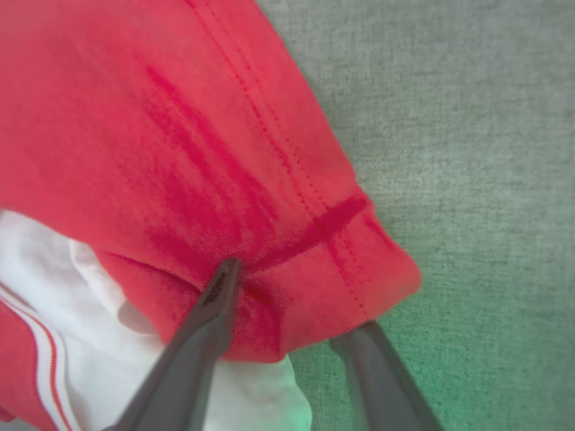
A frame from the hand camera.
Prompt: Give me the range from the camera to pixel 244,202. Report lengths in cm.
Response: 9.7 centimetres.

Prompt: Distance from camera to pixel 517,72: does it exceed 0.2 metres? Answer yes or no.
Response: No.

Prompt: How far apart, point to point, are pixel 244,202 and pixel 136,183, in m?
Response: 0.037 metres.

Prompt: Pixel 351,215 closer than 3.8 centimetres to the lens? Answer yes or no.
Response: No.

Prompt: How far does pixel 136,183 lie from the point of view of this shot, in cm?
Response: 9.7 centimetres.

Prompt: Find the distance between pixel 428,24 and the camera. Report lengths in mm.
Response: 85 millimetres.

